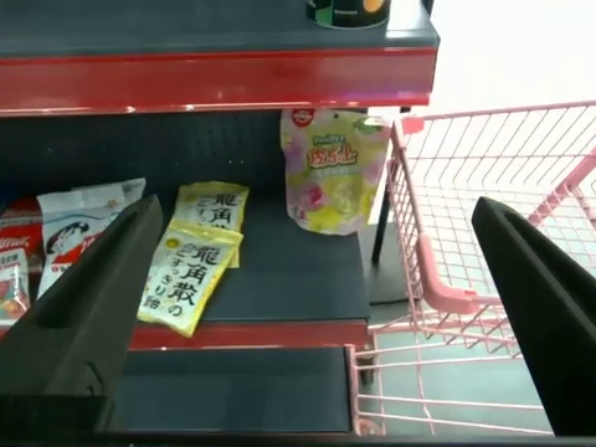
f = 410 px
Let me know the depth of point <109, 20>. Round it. Approximately 30cm.
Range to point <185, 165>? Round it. Approximately 74cm.
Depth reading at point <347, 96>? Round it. Approximately 29cm.
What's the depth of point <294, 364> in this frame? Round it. Approximately 95cm.
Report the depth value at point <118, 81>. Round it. Approximately 29cm.
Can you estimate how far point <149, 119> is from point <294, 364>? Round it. Approximately 62cm.
